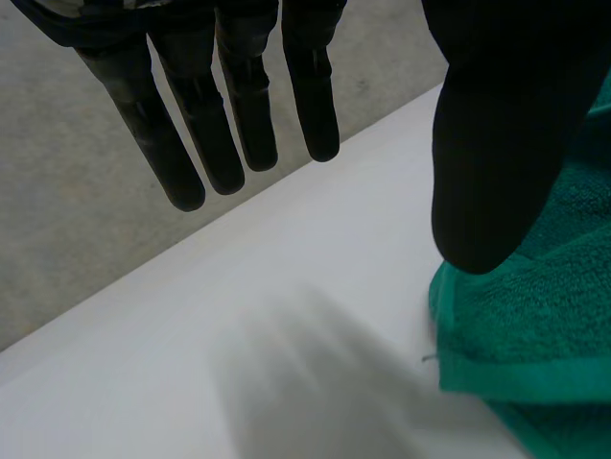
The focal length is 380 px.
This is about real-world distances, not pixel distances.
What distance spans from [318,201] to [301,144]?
24.5cm

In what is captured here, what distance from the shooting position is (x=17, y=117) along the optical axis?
0.515 meters

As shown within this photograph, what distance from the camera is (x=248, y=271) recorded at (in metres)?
0.386

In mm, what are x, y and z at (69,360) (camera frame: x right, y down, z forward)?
(-258, 144, 408)

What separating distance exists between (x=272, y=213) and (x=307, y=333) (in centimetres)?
28.3

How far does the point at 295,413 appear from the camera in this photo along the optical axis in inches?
8.03

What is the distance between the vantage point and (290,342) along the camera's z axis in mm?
258

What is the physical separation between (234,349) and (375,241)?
14.4 cm

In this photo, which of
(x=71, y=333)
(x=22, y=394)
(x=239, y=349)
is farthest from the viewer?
(x=71, y=333)

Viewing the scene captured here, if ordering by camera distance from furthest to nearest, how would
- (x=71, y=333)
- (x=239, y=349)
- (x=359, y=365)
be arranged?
(x=71, y=333) → (x=239, y=349) → (x=359, y=365)

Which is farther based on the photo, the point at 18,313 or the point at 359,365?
the point at 18,313

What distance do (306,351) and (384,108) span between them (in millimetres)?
608

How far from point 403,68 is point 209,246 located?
518 mm

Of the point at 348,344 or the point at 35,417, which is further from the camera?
the point at 35,417

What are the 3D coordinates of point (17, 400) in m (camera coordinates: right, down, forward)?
(-0.298, 0.178, 0.387)

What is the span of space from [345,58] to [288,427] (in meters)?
0.650

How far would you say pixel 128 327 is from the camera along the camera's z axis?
404 mm

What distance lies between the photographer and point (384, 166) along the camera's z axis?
47.3cm

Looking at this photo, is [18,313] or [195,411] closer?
[195,411]

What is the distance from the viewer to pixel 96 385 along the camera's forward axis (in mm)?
329

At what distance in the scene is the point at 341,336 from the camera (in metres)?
0.240

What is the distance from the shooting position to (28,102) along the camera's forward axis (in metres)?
0.516

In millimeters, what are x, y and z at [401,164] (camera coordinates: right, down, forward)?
(114, -77, 449)
